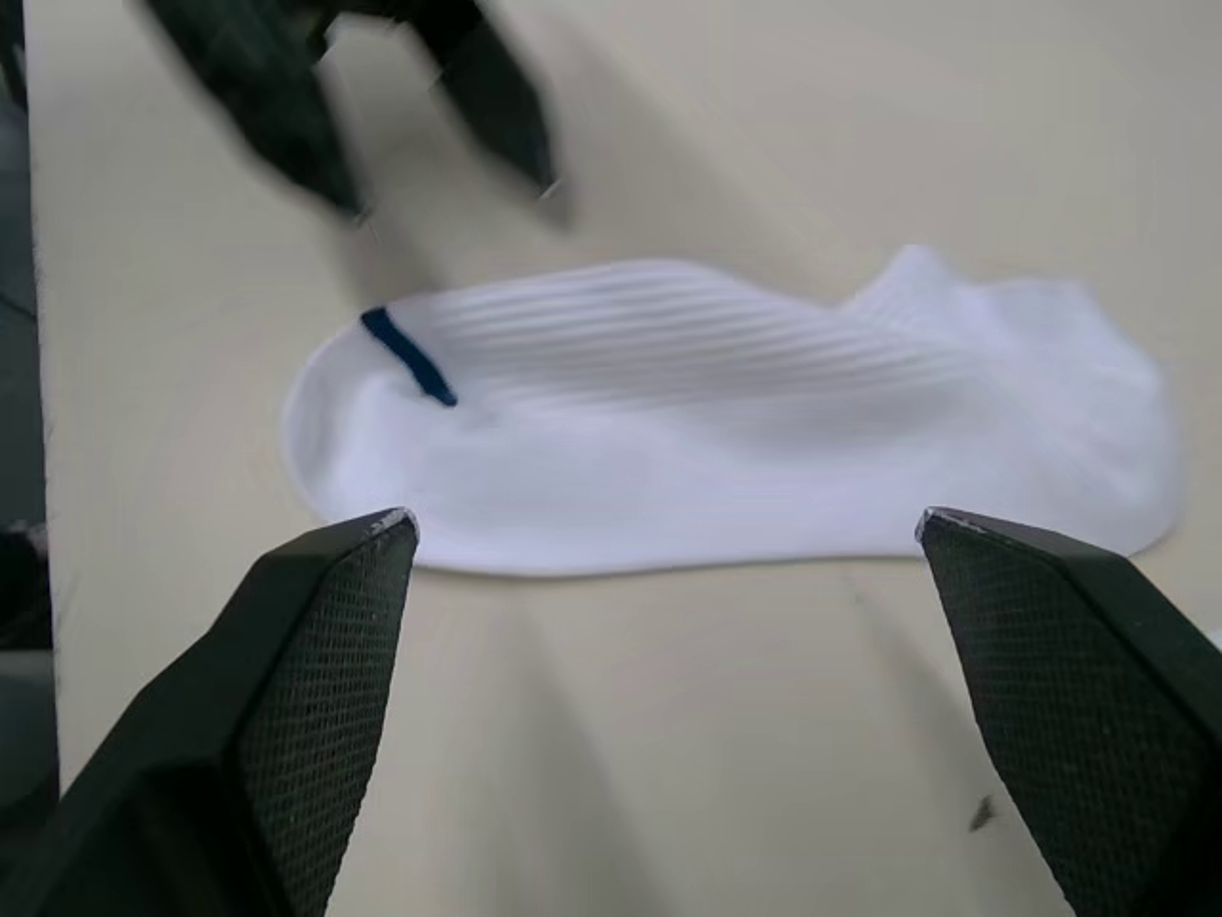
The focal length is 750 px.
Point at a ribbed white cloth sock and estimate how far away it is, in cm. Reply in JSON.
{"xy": [726, 409], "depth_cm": 19.8}
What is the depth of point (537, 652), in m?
0.16
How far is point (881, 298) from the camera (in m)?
0.22
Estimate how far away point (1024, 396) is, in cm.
20.1
